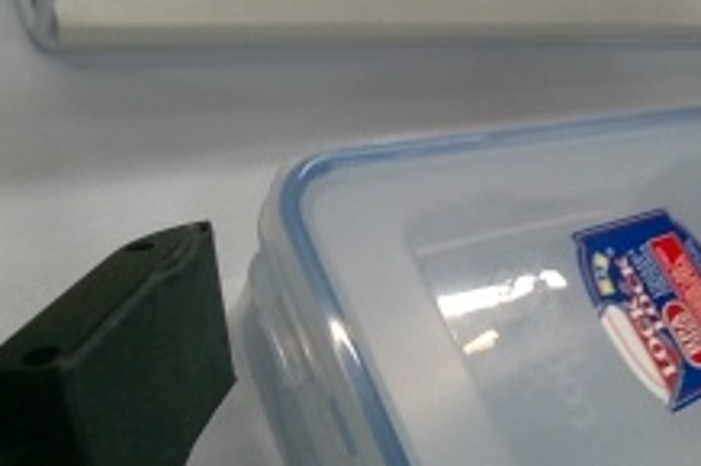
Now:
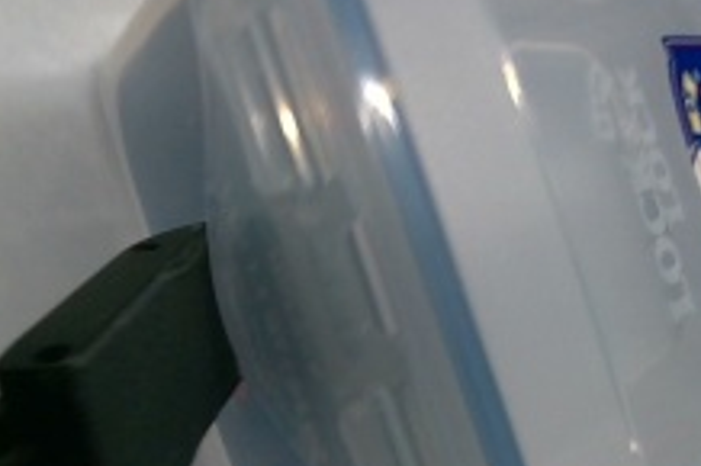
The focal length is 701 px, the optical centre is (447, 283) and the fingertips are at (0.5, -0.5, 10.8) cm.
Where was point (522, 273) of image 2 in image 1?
[439, 415]
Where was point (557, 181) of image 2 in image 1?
[471, 353]
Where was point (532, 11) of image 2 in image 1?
[451, 250]
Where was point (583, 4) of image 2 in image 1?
[498, 231]
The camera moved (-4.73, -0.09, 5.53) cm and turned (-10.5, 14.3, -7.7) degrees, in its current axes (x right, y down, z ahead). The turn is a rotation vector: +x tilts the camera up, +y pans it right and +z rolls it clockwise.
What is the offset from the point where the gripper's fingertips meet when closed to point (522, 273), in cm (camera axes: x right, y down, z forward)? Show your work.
Same point in image 1: (439, 415)
Lens distortion: small
With the camera's turn undone = (439, 415) rotated by (10.5, -14.3, 7.7) degrees = (252, 273)
Disparity in x = 252 - 522 = -270 px
Pixels from centre = 252 - 447 = -195 px
Depth = (focal length * move right - pixels from centre * move ahead) / disparity = (701 * (-4.73) - (-195) * 5.53) / (-270) = (-3315.73 - (-1078.35)) / (-270) = -2237.38 / (-270) = 8.3 cm
Right of the camera = (x - centre x) * depth / focal length = (522 - 447) * 8.3 / 701 = 0.9 cm
Down from the camera = (y - centre y) * depth / focal length = (273 - 283) * 8.3 / 701 = -0.1 cm
From the fingertips = (right, down, depth) - fingertips = (0.9, -0.1, 8.3) - (0.5, -0.5, 10.8) = (0.4, 0.4, -2.5) cm
If I closed now, would that point be between the fingertips? yes
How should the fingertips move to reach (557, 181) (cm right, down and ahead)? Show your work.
Same point in image 1: (471, 353)
Lens distortion: small
With the camera's turn undone = (471, 353) rotated by (10.5, -14.3, 7.7) degrees = (293, 215)
Disparity in x = 293 - 557 = -264 px
Pixels from centre = 293 - 447 = -154 px
Depth = (focal length * move right - pixels from centre * move ahead) / disparity = (701 * (-4.73) - (-154) * 5.53) / (-264) = (-3315.73 - (-851.62)) / (-264) = -2464.11 / (-264) = 9.3 cm
Right of the camera = (x - centre x) * depth / focal length = (557 - 447) * 9.3 / 701 = 1.5 cm
Down from the camera = (y - centre y) * depth / focal length = (181 - 283) * 9.3 / 701 = -1.4 cm
From the fingertips = (right, down, depth) - fingertips = (1.5, -1.4, 9.3) - (0.5, -0.5, 10.8) = (1.0, -0.9, -1.5) cm
If I closed now, would that point be between the fingertips? maybe
